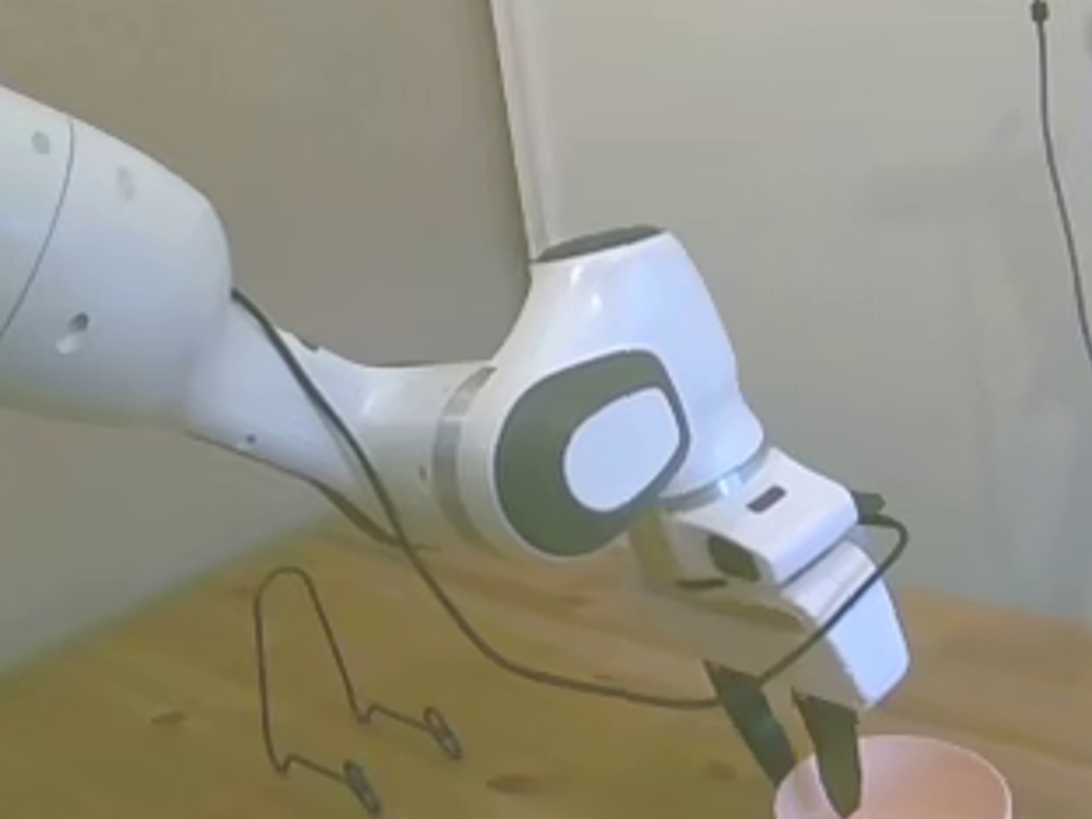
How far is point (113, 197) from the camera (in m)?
0.48
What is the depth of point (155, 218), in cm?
48.7
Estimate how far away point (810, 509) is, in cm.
67.2
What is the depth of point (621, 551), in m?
0.80
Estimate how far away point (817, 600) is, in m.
0.66
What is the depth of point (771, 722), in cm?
79.9
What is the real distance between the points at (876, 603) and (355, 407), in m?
0.27
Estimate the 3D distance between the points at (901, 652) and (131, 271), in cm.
40.7
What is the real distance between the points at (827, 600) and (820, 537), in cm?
3.0
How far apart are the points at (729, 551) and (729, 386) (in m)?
0.08
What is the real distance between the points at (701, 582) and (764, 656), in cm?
5.3
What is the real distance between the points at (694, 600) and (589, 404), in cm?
19.3
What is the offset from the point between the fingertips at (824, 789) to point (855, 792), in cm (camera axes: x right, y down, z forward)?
1.1, -1.1, -4.0
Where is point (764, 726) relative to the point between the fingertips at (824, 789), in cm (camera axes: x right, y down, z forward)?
-3.2, -3.2, 1.4
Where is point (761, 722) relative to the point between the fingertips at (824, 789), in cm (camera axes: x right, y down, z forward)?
-3.5, -3.4, 1.2
